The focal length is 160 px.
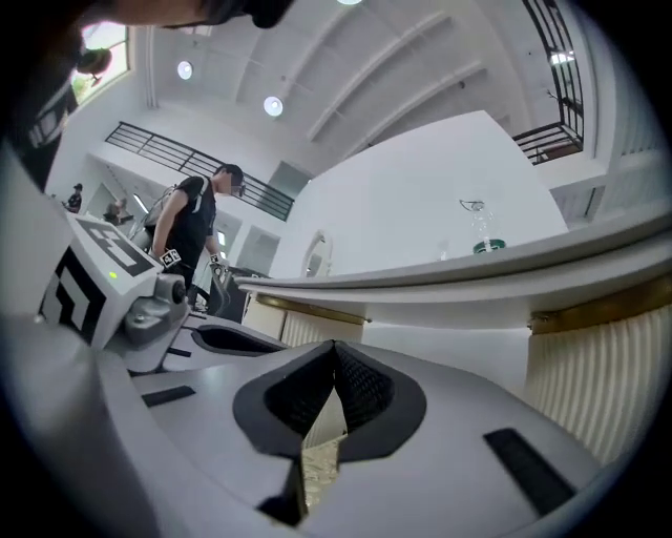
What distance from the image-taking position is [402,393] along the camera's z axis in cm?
5.1

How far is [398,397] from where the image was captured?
0.050 meters

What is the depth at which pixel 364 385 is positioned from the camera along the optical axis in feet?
0.242

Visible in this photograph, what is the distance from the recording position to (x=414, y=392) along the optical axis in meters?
0.051

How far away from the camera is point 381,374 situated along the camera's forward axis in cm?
6.6

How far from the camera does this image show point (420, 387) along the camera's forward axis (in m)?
0.054
